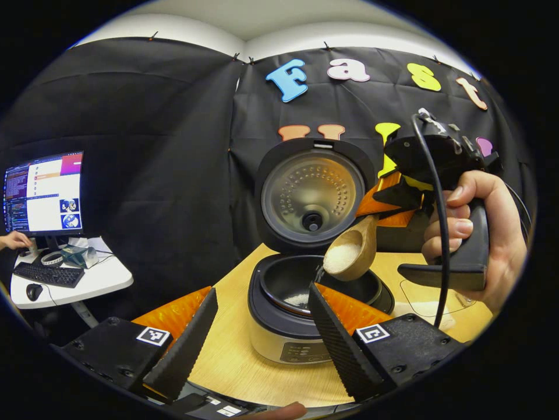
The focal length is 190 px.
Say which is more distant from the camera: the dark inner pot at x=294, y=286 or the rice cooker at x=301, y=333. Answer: the dark inner pot
